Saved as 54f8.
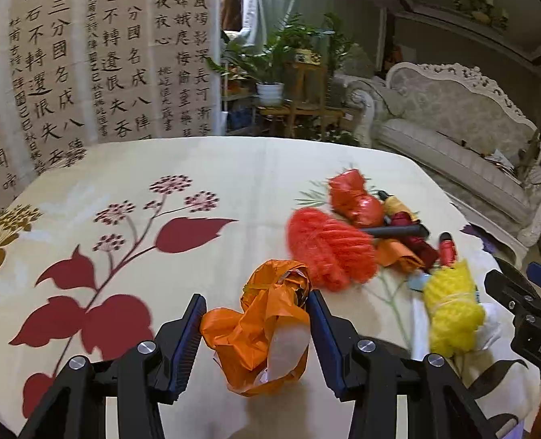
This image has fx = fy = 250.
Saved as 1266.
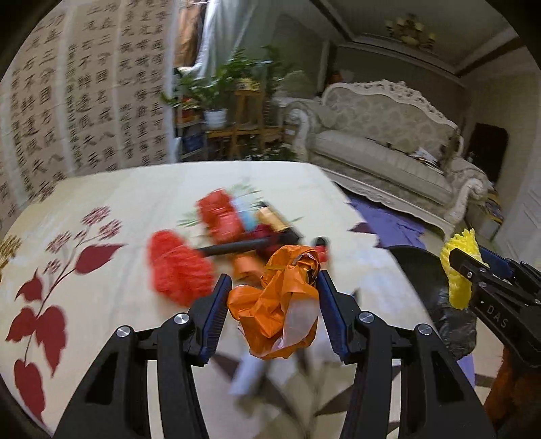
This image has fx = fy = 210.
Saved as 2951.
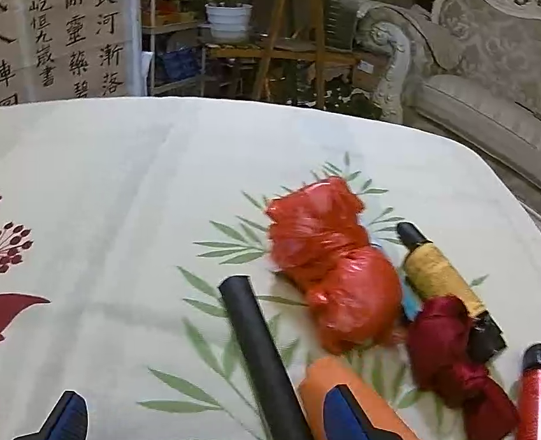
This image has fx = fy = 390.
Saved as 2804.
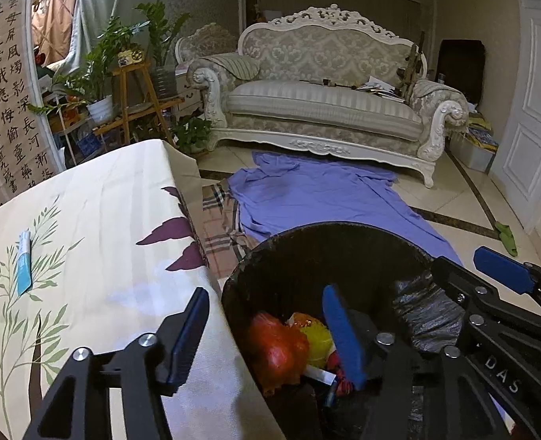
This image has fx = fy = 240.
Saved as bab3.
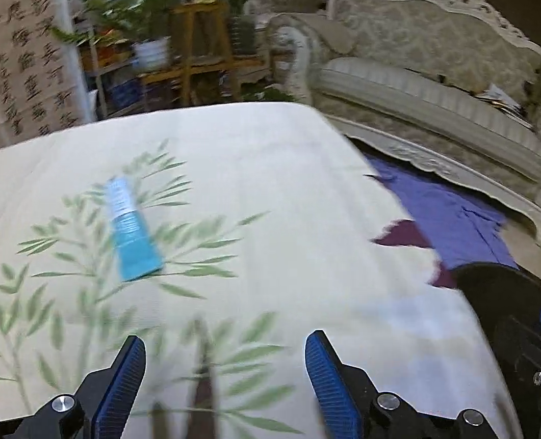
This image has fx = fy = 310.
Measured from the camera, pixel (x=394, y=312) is 151mm away.
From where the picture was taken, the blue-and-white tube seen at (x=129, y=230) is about 177mm away.
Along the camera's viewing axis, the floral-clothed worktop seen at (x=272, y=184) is 234mm out.
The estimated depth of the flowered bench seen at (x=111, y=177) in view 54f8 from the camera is 328mm.
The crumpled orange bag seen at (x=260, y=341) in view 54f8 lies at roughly 90mm from the camera.
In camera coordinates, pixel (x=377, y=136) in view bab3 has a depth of 1516mm.
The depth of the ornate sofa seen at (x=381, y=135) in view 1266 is 1750mm.
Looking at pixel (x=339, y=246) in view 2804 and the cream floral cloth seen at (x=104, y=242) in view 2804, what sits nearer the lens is the cream floral cloth seen at (x=104, y=242) in view 2804.
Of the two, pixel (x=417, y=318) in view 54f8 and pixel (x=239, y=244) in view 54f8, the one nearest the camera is pixel (x=417, y=318) in view 54f8.
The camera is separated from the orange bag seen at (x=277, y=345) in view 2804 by 236mm.
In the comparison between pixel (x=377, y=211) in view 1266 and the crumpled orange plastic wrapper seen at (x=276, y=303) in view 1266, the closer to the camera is the crumpled orange plastic wrapper seen at (x=276, y=303) in view 1266.
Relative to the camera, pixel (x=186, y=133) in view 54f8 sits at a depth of 1091mm.
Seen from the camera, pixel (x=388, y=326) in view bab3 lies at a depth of 145mm.
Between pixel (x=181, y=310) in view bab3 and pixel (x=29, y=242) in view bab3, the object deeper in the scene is pixel (x=29, y=242) in view bab3.
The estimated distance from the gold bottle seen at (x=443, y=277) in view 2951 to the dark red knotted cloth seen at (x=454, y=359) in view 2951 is 51mm.
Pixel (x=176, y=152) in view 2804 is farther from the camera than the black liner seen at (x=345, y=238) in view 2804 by 113mm.
